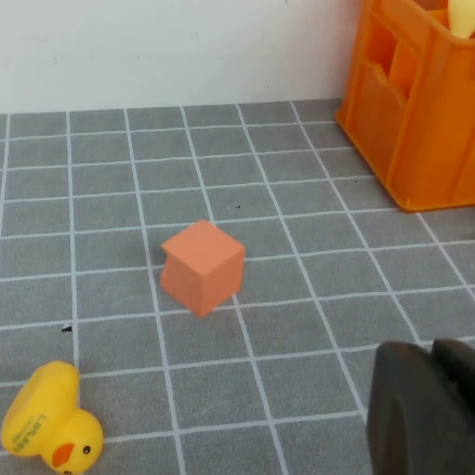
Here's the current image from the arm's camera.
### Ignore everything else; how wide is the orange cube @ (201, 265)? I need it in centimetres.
5.4cm

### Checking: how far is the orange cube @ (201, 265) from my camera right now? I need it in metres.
0.369m

